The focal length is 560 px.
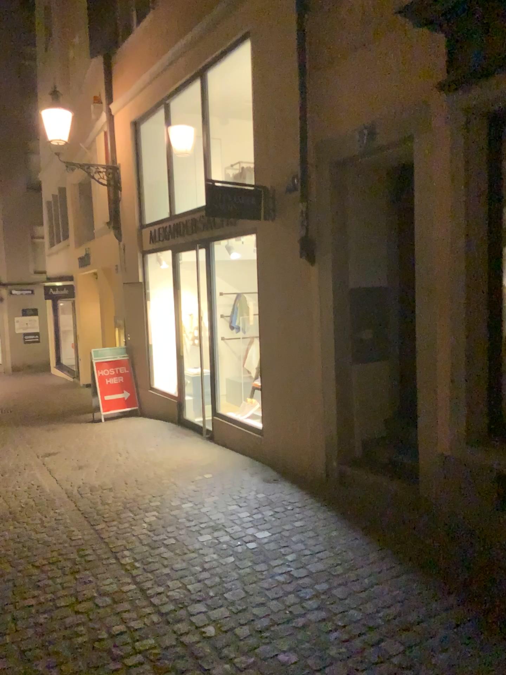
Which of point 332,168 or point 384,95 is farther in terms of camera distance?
point 332,168

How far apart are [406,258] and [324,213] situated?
0.83 meters

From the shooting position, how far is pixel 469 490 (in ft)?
11.9

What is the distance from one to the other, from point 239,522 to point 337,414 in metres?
1.26

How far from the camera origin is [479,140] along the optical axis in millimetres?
3389

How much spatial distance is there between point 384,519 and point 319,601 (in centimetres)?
120

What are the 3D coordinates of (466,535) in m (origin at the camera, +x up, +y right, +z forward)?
(-1.31, 1.38, 3.59)

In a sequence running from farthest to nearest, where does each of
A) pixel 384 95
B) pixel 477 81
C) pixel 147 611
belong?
pixel 384 95
pixel 477 81
pixel 147 611

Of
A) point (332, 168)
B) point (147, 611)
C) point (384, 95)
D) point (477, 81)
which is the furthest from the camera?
point (332, 168)

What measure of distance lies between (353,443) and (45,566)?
2.62 m

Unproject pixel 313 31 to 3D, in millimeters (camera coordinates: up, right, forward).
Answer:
(2464, 510, 4625)

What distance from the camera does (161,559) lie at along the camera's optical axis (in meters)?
3.67

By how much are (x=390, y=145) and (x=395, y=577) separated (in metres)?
2.91

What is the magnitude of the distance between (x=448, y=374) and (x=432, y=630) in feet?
5.24

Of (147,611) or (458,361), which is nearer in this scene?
(147,611)

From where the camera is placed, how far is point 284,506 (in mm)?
4484

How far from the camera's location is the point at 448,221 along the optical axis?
3.60 meters

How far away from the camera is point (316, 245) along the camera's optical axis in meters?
4.81

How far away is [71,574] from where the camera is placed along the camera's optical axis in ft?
11.5

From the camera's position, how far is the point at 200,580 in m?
3.34

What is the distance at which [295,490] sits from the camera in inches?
191

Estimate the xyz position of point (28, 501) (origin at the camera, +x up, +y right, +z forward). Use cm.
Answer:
(-147, -192, 483)

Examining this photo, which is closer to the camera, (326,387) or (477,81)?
(477,81)
